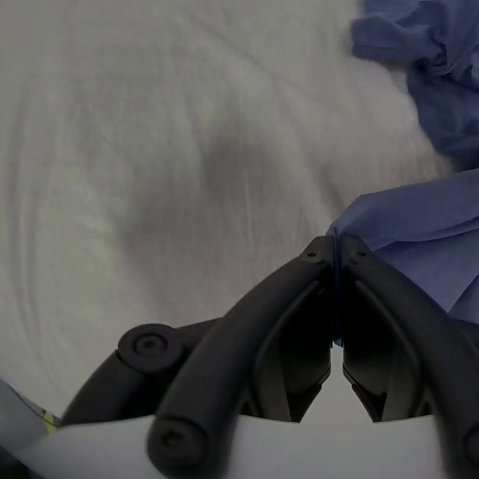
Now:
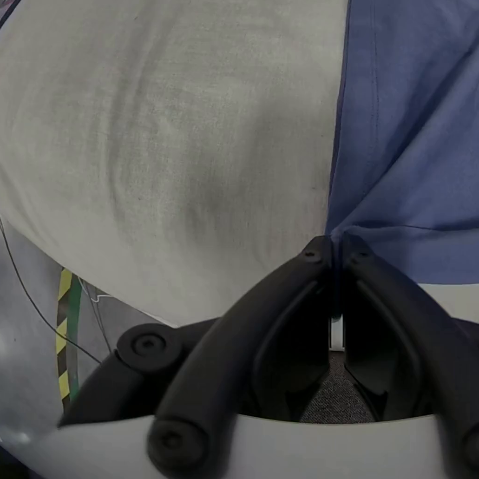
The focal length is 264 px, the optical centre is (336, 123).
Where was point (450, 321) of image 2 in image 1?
on the gripper
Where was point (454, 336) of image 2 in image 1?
on the gripper
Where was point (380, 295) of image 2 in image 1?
on the gripper
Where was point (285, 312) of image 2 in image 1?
on the gripper
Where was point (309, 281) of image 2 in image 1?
on the gripper
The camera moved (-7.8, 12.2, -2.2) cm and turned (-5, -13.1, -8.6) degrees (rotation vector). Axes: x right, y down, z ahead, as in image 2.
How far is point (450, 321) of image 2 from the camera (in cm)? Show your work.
Same point in image 1: it moves with the camera, so can't triangulate
Depth ≈ 5.1 cm
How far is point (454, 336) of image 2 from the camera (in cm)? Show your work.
Same point in image 1: it moves with the camera, so can't triangulate
Depth ≈ 4.4 cm
